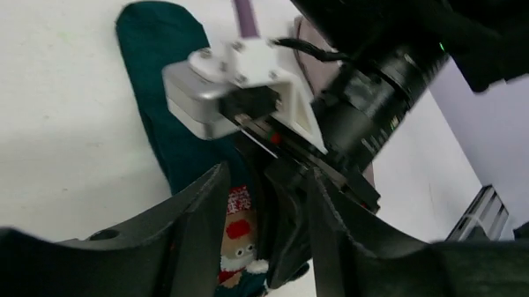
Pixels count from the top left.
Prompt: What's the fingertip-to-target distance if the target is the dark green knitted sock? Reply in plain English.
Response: Straight-line range from the fingertips to the dark green knitted sock: 196 millimetres.

